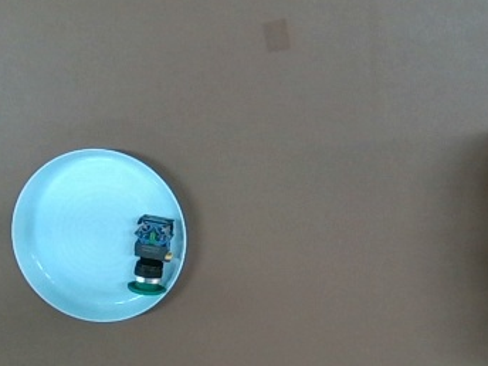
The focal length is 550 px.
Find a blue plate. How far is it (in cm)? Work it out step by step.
Pixel: (78, 212)
Opposite edges: (12, 235), (185, 235)
Span in pixels = 185 − 12 = 173 px
True span ≈ 18.2 cm
Depth = focal length × true span ÷ span in pixels = 550 × 18.2 ÷ 173 = 57.9 cm
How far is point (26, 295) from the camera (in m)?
0.61
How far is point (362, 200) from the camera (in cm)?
57.0
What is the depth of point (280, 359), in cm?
60.1
